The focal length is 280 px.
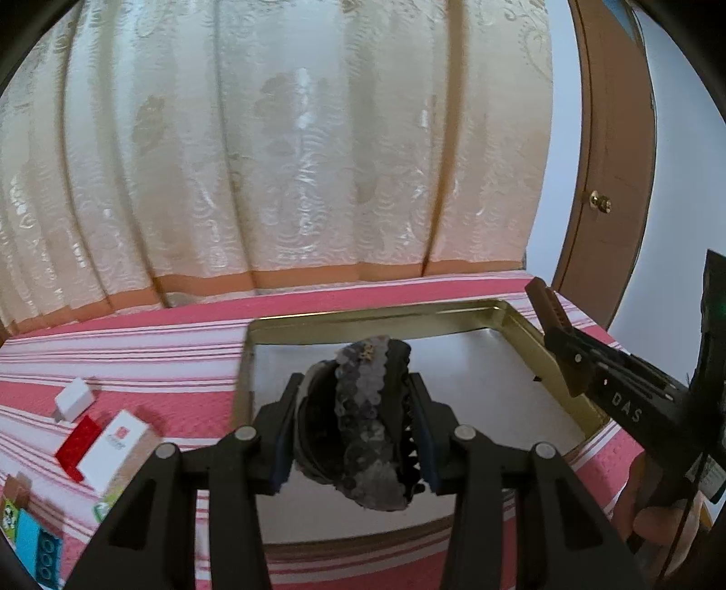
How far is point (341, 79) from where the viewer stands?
0.795 ft

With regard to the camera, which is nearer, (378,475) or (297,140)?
(378,475)

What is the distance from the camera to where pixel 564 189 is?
1.664ft

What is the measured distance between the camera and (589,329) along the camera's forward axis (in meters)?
0.339

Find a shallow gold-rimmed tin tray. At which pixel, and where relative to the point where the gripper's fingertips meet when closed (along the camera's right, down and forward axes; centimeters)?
(376,315), offset (2.1, -3.0, 14.7)

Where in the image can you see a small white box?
[74, 400]

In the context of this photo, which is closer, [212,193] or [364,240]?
[212,193]

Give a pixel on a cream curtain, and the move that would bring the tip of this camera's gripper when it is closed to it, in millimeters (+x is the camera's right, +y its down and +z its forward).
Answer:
(295, 159), offset (-72, -217, 163)

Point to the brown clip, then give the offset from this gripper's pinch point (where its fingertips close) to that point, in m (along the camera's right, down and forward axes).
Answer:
[547, 301], offset (0.148, -0.041, 0.046)

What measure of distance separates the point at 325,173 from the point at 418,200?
0.457 ft

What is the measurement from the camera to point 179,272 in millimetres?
340

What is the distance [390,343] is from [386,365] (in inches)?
0.42

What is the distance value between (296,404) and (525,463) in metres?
0.078

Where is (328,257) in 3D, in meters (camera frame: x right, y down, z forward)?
(-0.038, -0.075, 0.387)

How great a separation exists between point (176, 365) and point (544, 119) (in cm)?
64.6

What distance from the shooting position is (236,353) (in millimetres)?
278

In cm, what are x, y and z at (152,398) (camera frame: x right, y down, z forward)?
(-20.0, 8.7, 21.0)

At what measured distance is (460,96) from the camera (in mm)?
272

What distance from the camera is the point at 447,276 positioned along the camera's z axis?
457mm

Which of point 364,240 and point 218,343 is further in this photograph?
point 364,240

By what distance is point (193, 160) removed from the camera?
24.6 centimetres

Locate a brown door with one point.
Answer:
[608,181]
